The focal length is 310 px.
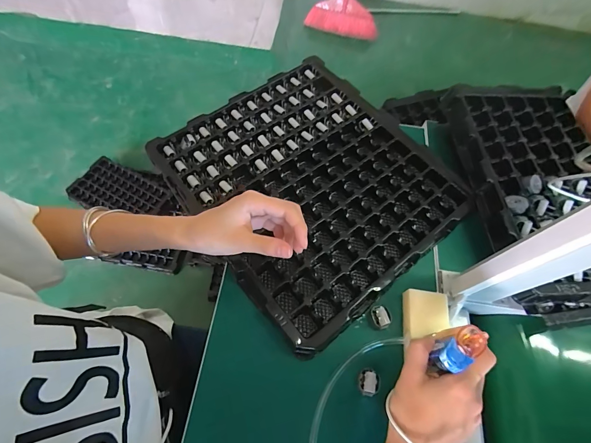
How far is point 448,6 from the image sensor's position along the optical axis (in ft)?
7.04

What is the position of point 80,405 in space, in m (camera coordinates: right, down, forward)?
(-0.174, 0.149, 0.248)

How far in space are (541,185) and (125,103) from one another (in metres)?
1.84

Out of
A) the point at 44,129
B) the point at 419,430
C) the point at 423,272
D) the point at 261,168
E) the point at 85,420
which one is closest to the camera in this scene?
the point at 85,420

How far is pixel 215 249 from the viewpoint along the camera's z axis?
304 millimetres

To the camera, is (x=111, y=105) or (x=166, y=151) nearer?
(x=166, y=151)

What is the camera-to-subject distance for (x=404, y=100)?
2.397 ft

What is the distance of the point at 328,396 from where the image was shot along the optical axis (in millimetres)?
358

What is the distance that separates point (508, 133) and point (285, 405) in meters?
0.52

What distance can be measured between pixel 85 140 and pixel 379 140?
1.56 metres

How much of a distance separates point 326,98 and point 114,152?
4.377ft

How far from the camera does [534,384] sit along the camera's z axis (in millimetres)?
483

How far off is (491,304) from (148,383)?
0.43 metres

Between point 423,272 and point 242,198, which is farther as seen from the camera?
point 423,272

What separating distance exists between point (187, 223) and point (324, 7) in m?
2.12

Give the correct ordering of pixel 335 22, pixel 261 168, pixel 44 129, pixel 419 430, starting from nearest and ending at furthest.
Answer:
pixel 419 430
pixel 261 168
pixel 44 129
pixel 335 22

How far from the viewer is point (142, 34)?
1831mm

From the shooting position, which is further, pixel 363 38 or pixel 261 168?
pixel 363 38

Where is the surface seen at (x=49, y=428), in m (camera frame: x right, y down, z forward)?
(-0.180, 0.151, 0.225)

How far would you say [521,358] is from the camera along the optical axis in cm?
50.3

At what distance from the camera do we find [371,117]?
0.52 metres

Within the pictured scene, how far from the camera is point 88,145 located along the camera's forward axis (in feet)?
4.91

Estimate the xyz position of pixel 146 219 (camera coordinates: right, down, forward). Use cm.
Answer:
(-15.9, -0.2, 32.9)
